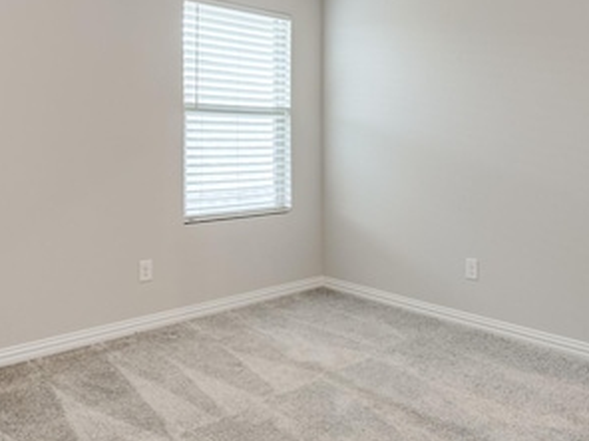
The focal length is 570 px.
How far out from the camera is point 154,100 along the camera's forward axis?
359 centimetres

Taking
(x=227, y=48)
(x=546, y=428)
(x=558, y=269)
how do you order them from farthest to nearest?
(x=227, y=48), (x=558, y=269), (x=546, y=428)

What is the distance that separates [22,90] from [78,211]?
2.37ft

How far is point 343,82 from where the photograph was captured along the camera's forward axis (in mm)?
4277

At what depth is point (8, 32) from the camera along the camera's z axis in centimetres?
303

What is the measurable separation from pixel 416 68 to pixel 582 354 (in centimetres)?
201

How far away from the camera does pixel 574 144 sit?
9.76 ft

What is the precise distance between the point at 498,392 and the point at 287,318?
5.00ft

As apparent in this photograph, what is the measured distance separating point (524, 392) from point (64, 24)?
3.05 metres

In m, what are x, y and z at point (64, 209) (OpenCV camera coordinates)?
(-1.27, -0.08, 3.33)

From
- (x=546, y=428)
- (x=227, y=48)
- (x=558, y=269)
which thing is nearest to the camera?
(x=546, y=428)

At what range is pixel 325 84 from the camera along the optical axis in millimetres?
4421

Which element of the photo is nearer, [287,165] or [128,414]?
[128,414]

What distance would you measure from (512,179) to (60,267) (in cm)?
262

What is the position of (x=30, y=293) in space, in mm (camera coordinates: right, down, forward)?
(-1392, 368, 3262)

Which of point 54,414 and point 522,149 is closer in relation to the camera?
point 54,414

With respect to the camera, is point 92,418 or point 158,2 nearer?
point 92,418

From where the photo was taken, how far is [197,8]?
12.2 feet

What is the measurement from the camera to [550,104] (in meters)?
3.05

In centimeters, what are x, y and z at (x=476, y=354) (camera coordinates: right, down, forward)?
(100, 72, 314)

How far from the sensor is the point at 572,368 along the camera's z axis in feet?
9.56

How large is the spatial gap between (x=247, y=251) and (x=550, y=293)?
203cm

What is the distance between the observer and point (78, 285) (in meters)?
3.42
